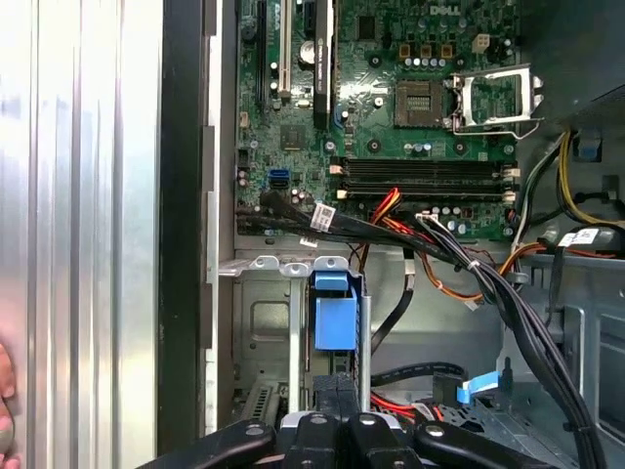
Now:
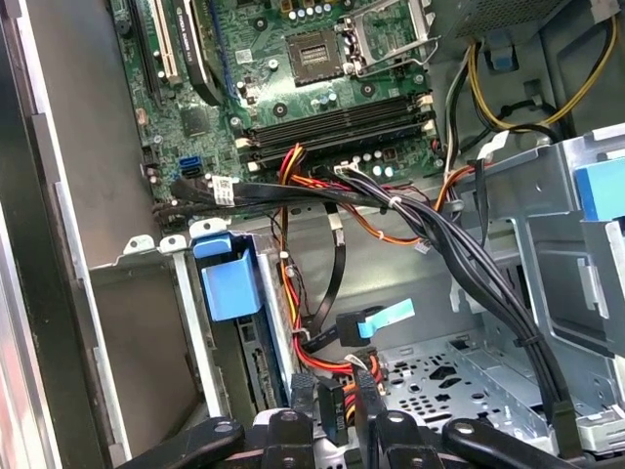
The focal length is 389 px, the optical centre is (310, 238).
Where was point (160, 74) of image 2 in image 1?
[273, 85]
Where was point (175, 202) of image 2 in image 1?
[258, 209]
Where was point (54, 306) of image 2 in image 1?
[184, 304]
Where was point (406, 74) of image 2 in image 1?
[498, 142]
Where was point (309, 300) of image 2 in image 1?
hidden
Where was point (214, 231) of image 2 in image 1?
[336, 267]
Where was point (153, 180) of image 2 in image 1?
[242, 182]
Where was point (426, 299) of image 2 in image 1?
[462, 352]
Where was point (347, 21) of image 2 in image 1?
[456, 79]
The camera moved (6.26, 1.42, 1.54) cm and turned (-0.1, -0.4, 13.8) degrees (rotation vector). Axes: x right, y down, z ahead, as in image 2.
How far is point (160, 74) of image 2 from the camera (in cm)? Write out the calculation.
Match in image 1: (273, 85)
Lens distortion: small
With the camera's turn undone = (273, 85) rotated by (0.1, 0.4, -13.8) degrees = (240, 97)
Parallax in x = 240 − 160 = 80 px
Pixels from centre = 240 − 310 = -70 px
Depth = (focal length × move right − pixels from centre × move ahead) / parallax = (389 × 6.26 − (-70) × 1.54) / 80 = (2435.14 − (-107.8)) / 80 = 2542.94 / 80 = 31.8 cm
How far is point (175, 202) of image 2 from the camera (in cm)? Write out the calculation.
Match in image 1: (258, 209)
Lens distortion: small
With the camera's turn undone = (258, 209) rotated by (0.1, 0.4, -13.8) degrees = (255, 221)
Parallax in x = 255 − 175 = 80 px
Pixels from centre = 255 − 310 = -55 px
Depth = (focal length × move right − pixels from centre × move ahead) / parallax = (389 × 6.26 − (-55) × 1.54) / 80 = (2435.14 − (-84.7)) / 80 = 2519.84 / 80 = 31.5 cm
